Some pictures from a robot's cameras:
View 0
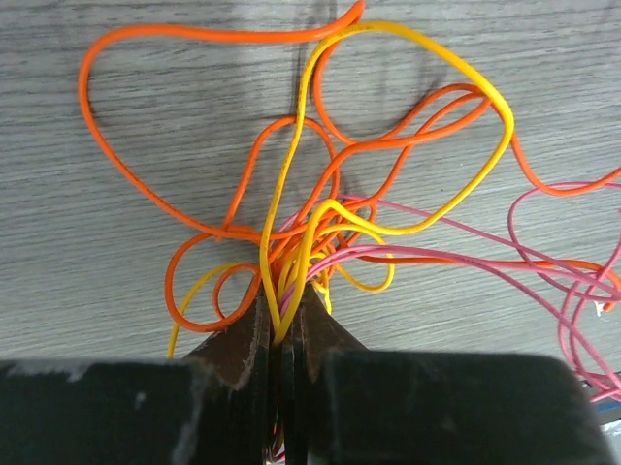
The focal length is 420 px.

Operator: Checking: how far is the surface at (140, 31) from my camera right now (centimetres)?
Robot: Approx. 9 centimetres.
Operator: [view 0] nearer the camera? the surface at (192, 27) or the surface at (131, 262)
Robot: The surface at (192, 27).
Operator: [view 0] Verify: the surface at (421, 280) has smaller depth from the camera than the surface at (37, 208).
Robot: No.
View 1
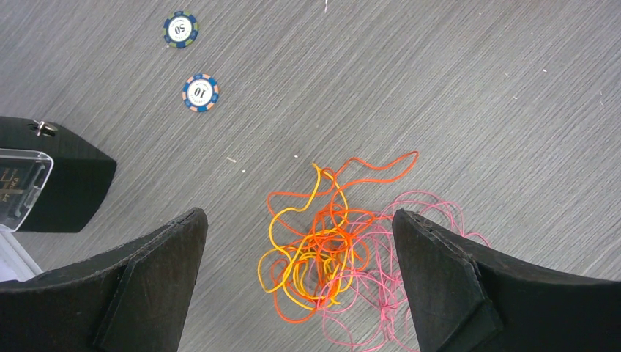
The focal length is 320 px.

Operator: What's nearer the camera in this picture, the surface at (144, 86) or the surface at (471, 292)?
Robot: The surface at (471, 292).
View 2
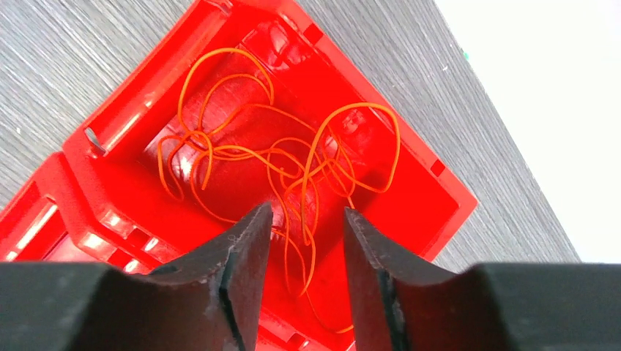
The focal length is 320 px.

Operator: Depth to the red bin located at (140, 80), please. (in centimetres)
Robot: Approx. 15 centimetres.
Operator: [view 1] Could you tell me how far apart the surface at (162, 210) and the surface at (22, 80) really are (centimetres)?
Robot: Approx. 24 centimetres.
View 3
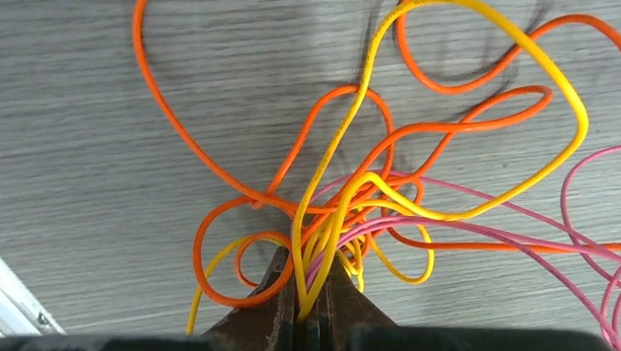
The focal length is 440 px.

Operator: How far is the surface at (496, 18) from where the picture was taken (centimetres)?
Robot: Approx. 10 centimetres.
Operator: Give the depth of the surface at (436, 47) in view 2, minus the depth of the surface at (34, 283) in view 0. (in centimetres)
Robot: 11 centimetres.
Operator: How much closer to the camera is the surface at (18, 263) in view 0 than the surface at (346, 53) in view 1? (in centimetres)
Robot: 19 centimetres.
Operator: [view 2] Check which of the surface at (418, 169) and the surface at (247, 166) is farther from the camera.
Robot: The surface at (247, 166).
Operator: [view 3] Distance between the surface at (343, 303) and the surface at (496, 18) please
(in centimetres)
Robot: Approx. 7 centimetres.
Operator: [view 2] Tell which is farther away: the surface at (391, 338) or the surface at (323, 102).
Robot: The surface at (323, 102).
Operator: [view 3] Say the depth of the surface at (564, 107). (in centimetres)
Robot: Approx. 13 centimetres.
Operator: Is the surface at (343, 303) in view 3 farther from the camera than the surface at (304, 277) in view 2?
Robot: No.
